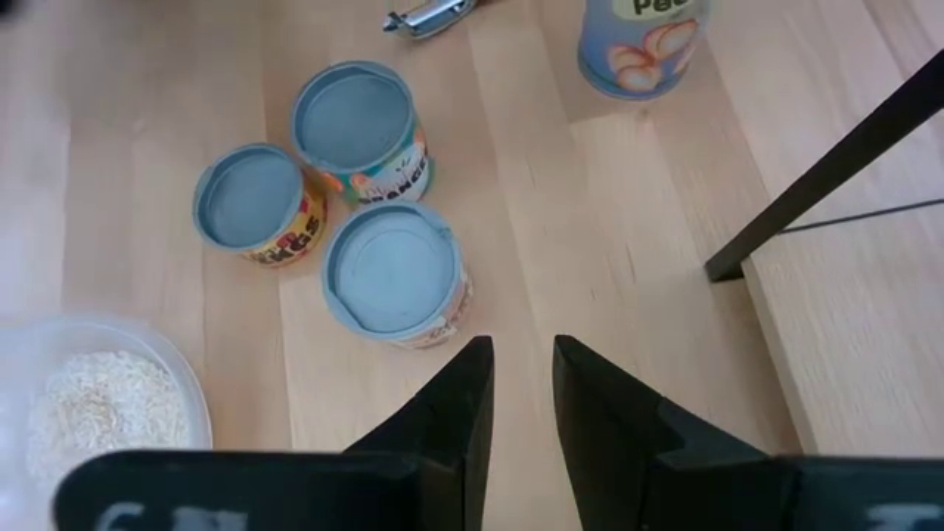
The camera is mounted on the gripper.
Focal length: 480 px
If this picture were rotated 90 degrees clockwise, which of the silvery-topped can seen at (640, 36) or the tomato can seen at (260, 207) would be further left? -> the tomato can
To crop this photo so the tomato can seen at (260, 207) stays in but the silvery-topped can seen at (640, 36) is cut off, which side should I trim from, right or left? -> right
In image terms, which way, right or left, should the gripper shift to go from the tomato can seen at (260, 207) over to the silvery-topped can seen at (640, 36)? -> right
